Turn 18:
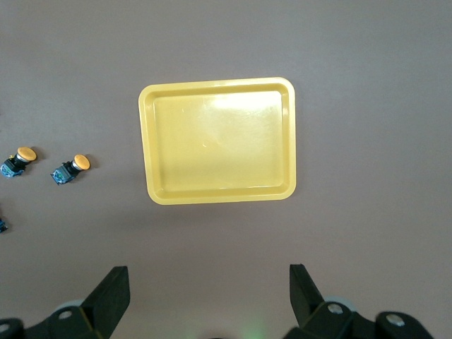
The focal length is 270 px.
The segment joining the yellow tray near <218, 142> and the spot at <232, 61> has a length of 17.7 cm.
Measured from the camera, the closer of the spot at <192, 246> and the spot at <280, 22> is the spot at <280, 22>.
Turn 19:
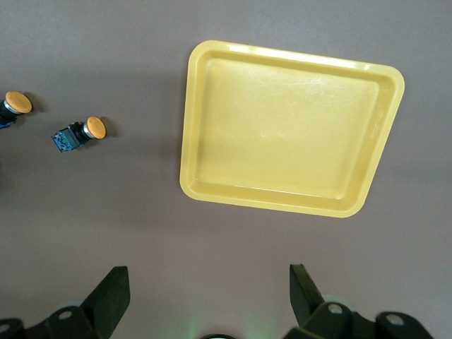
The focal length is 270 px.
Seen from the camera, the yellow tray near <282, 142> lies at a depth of 47.5 cm.
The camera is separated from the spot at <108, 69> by 43.8 cm.
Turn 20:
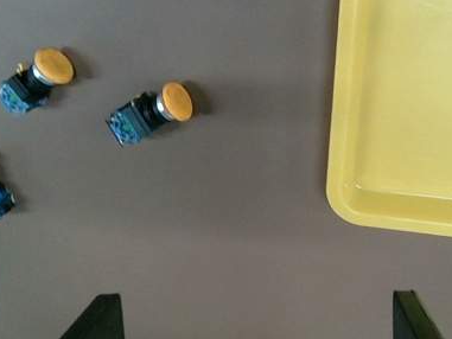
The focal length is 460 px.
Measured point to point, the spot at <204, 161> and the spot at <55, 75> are 16.5 cm apart.
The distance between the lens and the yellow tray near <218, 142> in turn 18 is 61.7 cm.
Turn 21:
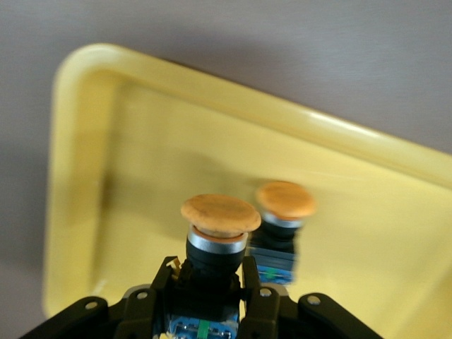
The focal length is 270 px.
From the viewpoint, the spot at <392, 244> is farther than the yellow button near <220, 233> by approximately 8.8 cm.
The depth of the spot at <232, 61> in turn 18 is 58.7 cm.
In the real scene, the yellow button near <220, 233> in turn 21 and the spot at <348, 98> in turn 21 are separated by 12.3 cm, point to point.
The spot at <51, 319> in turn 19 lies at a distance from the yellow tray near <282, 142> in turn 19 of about 42.0 cm.
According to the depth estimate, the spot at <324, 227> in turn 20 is 47.8 cm from the camera.
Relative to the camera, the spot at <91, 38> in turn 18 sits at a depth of 58.9 cm.
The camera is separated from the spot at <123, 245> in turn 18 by 66.7 cm.
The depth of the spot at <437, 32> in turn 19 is 40.7 cm.
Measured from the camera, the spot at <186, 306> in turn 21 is 12.6 cm away.
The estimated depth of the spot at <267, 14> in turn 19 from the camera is 40.4 cm.
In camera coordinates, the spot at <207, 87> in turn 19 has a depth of 44.5 cm.
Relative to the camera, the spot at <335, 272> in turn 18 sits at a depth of 66.0 cm.
